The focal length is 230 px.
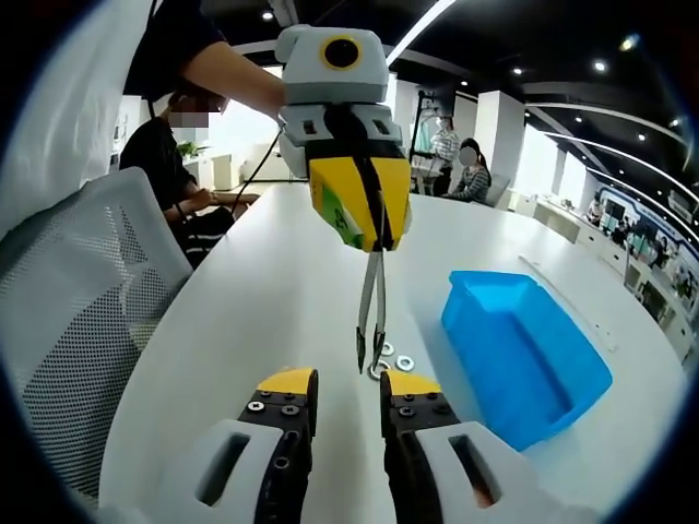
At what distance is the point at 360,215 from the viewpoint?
0.09 meters

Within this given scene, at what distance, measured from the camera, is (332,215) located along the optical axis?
0.10 meters

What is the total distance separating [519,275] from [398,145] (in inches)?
7.81

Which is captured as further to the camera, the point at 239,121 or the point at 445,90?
the point at 239,121

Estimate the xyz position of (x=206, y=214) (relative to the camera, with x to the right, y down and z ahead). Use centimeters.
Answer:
(-53.0, -19.3, 71.7)

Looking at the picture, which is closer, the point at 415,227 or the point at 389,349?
the point at 389,349

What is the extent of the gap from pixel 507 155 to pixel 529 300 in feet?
14.42

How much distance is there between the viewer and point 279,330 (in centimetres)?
18.6

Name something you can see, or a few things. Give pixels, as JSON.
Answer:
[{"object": "tweezers", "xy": [367, 298]}, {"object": "mesh chair", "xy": [78, 306]}]

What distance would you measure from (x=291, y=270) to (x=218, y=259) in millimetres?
105

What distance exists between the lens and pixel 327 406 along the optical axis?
0.431 feet

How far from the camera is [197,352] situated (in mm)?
148

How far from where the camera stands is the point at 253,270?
260 mm

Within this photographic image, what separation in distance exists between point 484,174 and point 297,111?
2.22 m

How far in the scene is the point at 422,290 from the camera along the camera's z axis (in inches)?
10.17

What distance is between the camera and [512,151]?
304.7cm

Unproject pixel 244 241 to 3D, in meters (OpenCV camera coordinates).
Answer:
(-0.162, -0.038, 0.322)

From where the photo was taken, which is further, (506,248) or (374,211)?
(506,248)
